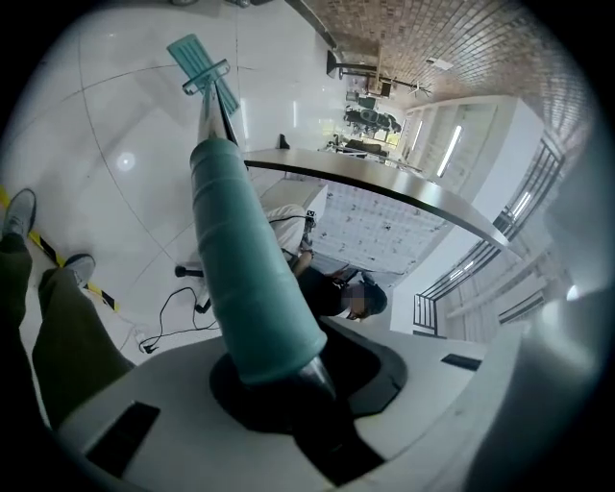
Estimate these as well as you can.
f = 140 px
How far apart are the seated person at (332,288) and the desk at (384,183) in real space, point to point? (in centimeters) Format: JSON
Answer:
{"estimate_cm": 59}
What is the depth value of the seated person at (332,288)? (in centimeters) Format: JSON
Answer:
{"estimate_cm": 77}
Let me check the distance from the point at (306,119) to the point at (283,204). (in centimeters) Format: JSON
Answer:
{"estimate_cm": 133}
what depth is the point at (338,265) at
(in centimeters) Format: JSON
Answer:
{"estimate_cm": 227}
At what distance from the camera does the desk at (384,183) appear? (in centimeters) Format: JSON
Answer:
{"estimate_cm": 56}
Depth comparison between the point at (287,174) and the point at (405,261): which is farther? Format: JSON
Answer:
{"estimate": "point at (405,261)"}
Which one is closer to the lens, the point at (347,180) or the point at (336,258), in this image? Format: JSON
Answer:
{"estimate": "point at (347,180)"}
